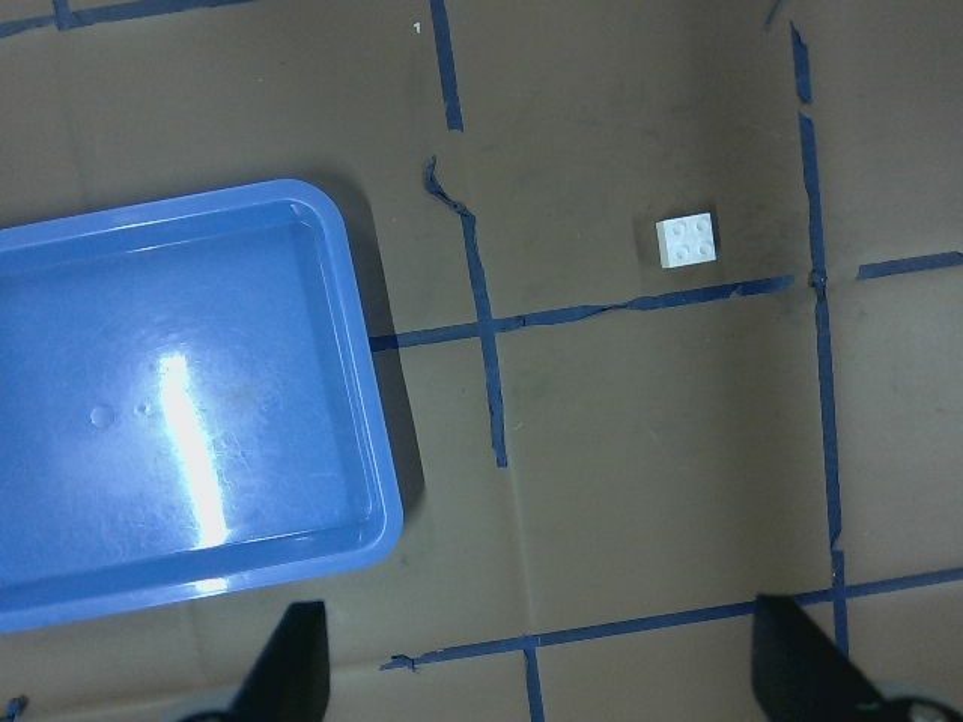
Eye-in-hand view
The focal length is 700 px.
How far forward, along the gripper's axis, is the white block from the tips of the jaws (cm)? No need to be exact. Something like 32 centimetres.
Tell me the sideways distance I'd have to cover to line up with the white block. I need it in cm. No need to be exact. My estimate is 12 centimetres to the right.
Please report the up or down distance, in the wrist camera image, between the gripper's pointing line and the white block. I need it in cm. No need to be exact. Moving 10 centimetres up aligns it.
